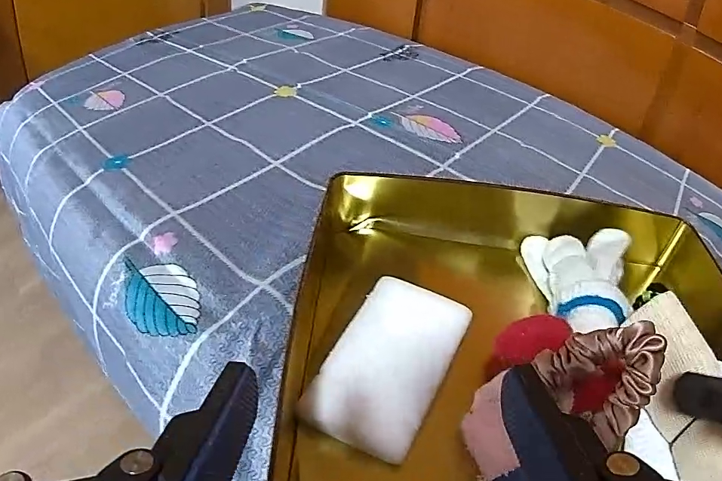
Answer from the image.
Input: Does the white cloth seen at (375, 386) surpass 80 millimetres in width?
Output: no
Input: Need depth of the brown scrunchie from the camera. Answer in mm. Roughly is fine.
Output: approx. 154 millimetres
